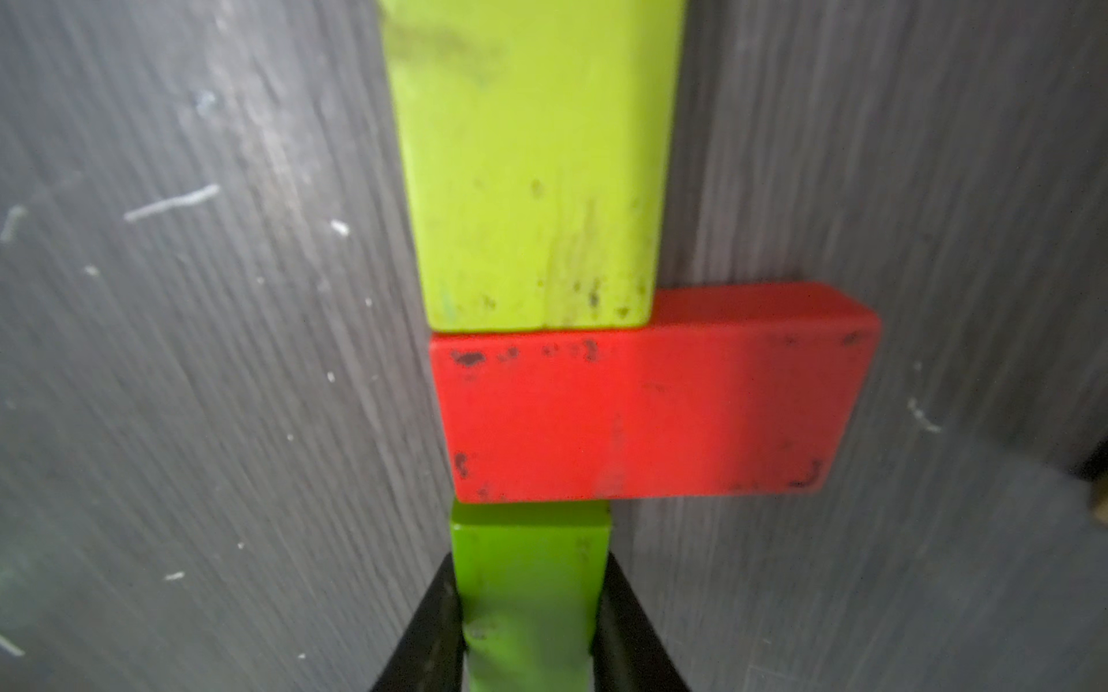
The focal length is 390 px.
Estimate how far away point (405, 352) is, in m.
0.071
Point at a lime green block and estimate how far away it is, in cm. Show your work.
Location: (528, 551)
Endpoints: (460, 596), (598, 596)
Apparent span = 598 - 460 = 138 px
Real span ≈ 2.8 cm
Depth = focal length * real span / apparent span = 390 * 2.8 / 138 = 7.9 cm
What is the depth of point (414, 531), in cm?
9.2
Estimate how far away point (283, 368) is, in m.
0.073
